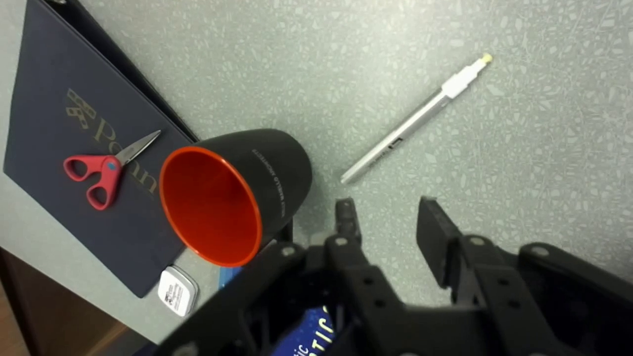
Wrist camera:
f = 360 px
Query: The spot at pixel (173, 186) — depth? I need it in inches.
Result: 10.3 inches
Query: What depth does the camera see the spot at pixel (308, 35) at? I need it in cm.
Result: 25.5 centimetres
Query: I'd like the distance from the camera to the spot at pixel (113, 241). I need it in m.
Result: 0.471 metres
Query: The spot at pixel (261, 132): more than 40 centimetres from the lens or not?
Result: No
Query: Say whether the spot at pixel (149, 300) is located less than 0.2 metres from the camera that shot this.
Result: No
